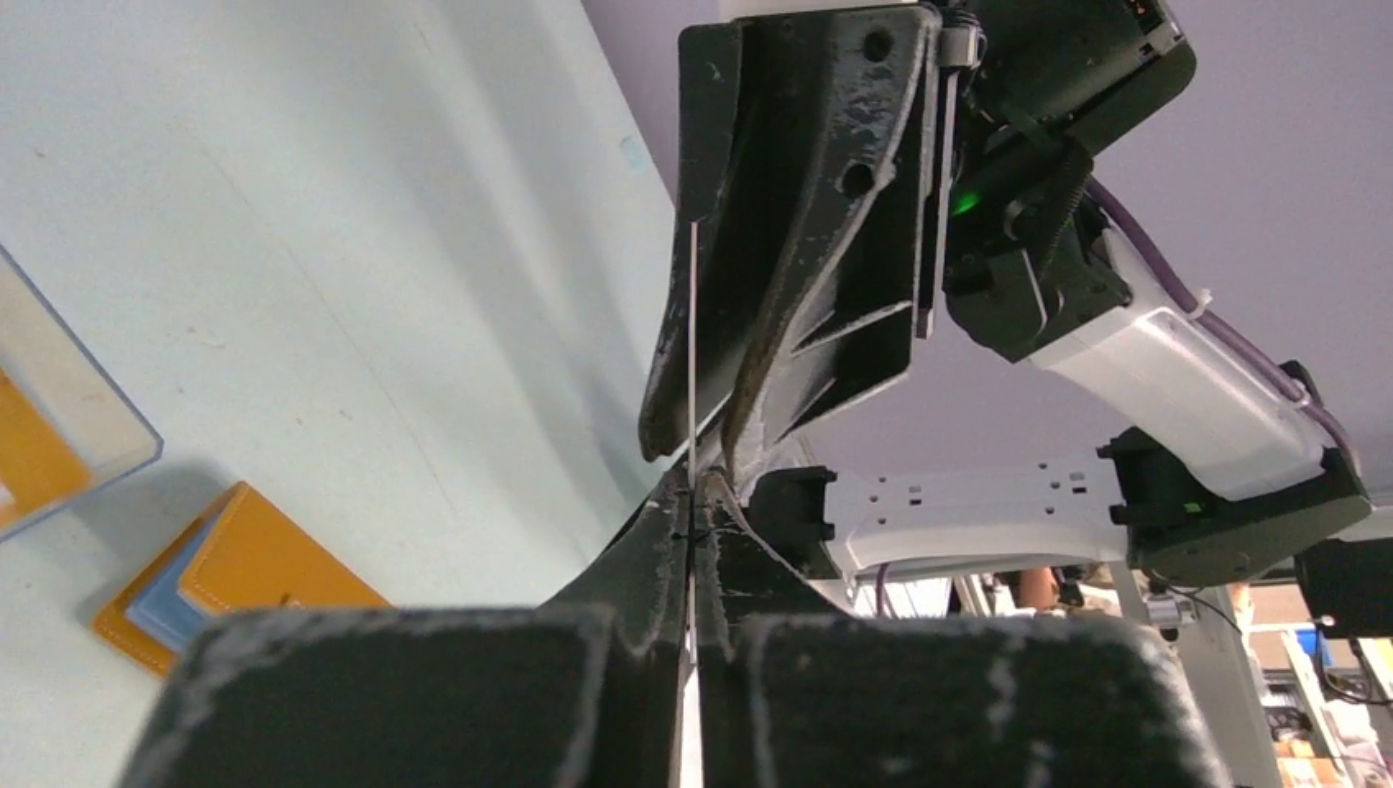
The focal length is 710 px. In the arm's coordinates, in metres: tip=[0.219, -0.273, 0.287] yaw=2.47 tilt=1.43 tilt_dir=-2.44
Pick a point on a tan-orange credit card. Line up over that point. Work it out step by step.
Tan-orange credit card: at (45, 475)
Spot straight below the gripper: (160, 610)
Offset right in the picture ≈ -0.050 m
Offset up in the picture ≈ 0.046 m
Picture right, in the arm's axes = (cos(yaw), sin(yaw)) = (cos(2.47), sin(2.47)) = (-0.783, 0.622)
Picture up, in the arm's axes = (-sin(yaw), cos(yaw)) = (-0.622, -0.783)
Move = offset right · picture right + offset up · picture up = -0.050 · (-0.783, 0.622) + 0.046 · (-0.622, -0.783) = (0.011, -0.067) m
Target = tip + move = (0.219, -0.273) + (0.011, -0.067) = (0.230, -0.340) m
Distance to move = √(0.011² + (-0.067)²) = 0.068 m
Lined up before the move (within 0.02 m)? 0.068 ≥ 0.02, so no
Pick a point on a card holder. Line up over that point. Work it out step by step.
Card holder: at (243, 562)
Spot straight below the gripper: (160, 610)
Offset right in the picture ≈ 0.018 m
Offset up in the picture ≈ 0.021 m
Picture right, in the arm's axes = (cos(yaw), sin(yaw)) = (cos(2.47), sin(2.47)) = (-0.783, 0.622)
Picture up, in the arm's axes = (-sin(yaw), cos(yaw)) = (-0.622, -0.783)
Move = offset right · picture right + offset up · picture up = 0.018 · (-0.783, 0.622) + 0.021 · (-0.622, -0.783) = (-0.027, -0.005) m
Target = tip + move = (0.219, -0.273) + (-0.027, -0.005) = (0.192, -0.278) m
Distance to move = √((-0.027)² + (-0.005)²) = 0.027 m
Lined up before the move (within 0.02 m)? 0.027 ≥ 0.02, so no
